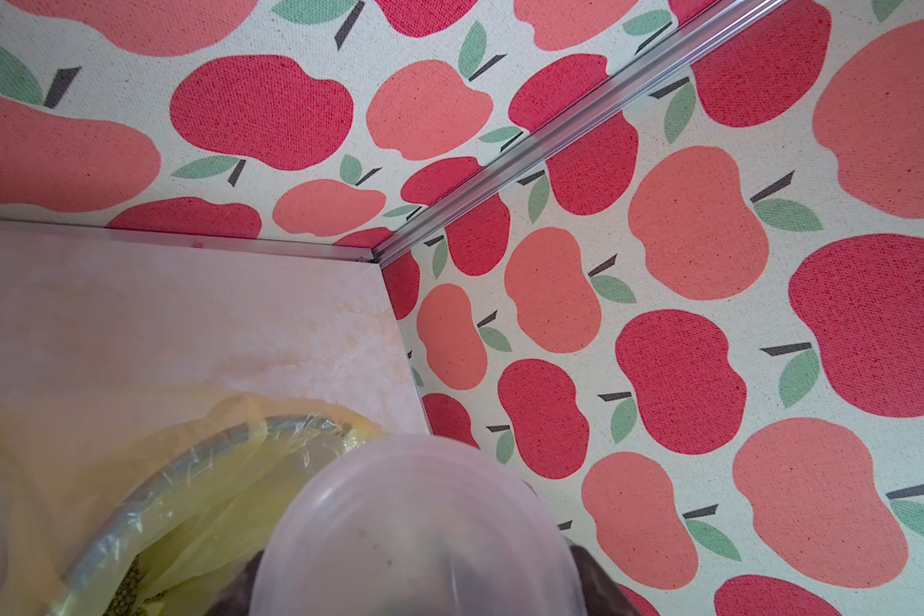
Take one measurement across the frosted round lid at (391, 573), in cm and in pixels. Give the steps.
Real size ≈ 6.1 cm
Edges: (257, 573), (577, 573)
Apparent size = 577 − 257 = 320 px
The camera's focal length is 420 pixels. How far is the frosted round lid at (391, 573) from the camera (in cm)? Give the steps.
Distance = focal length × real size / apparent size = 420 × 6.1 / 320 = 8.0 cm
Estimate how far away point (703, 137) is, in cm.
53.1
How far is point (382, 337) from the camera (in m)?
0.726
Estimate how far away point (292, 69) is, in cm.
37.5
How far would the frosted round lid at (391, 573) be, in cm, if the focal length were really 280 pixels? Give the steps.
Distance = focal length × real size / apparent size = 280 × 6.1 / 320 = 5.3 cm
